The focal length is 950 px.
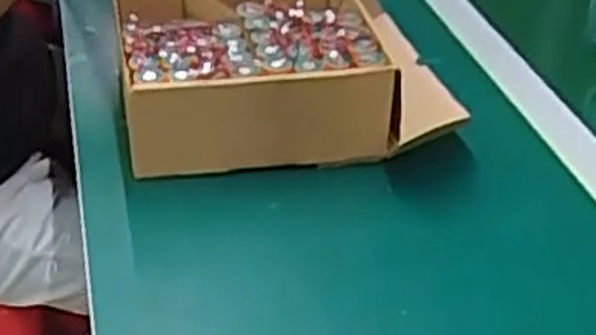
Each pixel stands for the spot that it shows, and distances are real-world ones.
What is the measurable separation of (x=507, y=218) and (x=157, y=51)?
25.8 cm

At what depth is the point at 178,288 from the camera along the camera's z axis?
0.562 metres

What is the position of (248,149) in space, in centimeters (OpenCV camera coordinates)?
(-3.5, -1.2, 65.8)

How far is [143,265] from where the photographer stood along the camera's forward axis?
0.592m

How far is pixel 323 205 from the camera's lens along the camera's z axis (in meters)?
0.637

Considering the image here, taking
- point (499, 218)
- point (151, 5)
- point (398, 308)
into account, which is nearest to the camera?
point (398, 308)

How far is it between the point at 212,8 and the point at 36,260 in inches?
13.28

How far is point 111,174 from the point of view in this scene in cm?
67.1

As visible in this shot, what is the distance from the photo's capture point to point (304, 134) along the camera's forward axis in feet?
2.161

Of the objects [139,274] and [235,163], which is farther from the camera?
[235,163]

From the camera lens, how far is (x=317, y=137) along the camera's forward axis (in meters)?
0.662

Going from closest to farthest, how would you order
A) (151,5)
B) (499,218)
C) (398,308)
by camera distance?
(398,308) < (499,218) < (151,5)

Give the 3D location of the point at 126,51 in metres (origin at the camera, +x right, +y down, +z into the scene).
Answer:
(-0.119, -0.081, 0.660)

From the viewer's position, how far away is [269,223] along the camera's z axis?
2.033ft

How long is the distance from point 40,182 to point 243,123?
15.61 inches

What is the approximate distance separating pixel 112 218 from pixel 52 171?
0.381m

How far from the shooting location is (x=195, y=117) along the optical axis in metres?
0.637

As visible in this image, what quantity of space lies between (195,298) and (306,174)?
0.508ft

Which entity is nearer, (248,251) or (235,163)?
(248,251)

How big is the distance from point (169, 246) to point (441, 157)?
0.221 metres

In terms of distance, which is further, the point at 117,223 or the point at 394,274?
the point at 117,223

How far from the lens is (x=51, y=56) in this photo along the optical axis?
114.0 cm

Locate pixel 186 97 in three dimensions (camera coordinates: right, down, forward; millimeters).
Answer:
(-74, -46, 626)
